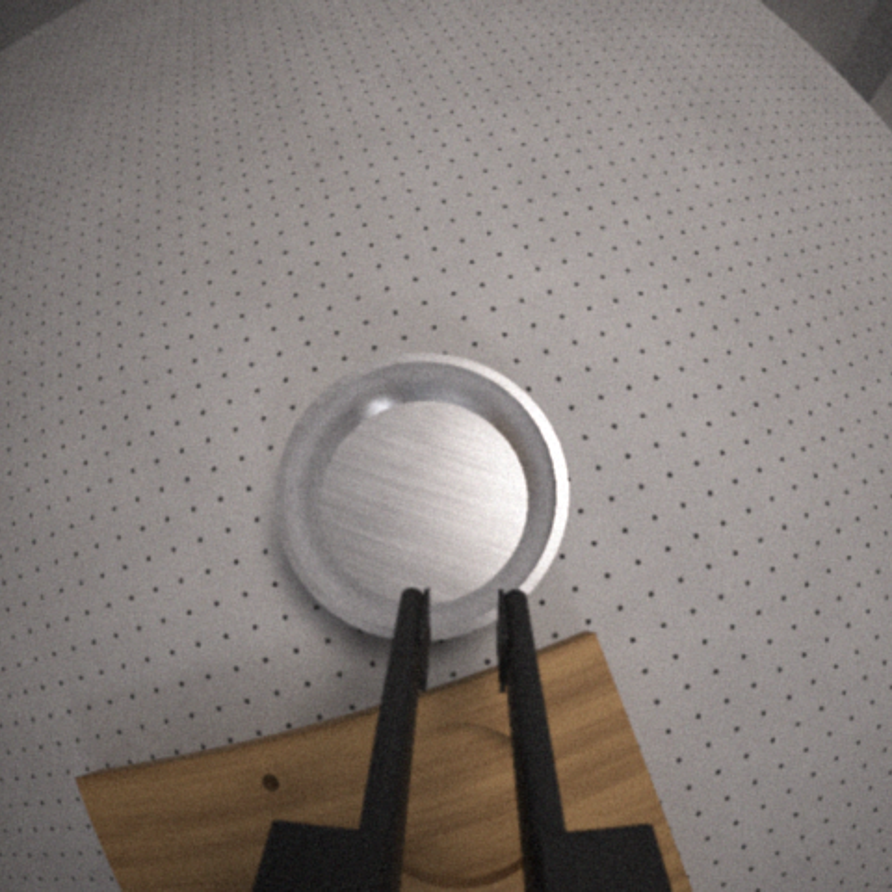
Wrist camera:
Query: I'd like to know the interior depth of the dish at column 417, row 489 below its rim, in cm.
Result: 1.4 centimetres
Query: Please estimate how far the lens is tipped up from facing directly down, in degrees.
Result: 17°
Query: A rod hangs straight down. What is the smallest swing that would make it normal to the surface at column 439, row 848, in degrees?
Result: 0°
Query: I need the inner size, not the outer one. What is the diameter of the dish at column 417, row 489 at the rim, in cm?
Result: 8.0 centimetres
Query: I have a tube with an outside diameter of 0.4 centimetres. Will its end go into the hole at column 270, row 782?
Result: yes
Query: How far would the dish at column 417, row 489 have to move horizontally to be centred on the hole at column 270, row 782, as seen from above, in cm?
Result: 9.9 centimetres
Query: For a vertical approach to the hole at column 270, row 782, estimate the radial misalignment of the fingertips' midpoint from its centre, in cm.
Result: 7.9 centimetres
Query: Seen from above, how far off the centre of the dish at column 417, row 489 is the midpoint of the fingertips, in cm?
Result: 3.8 centimetres
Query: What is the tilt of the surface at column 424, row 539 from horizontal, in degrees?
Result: 0°
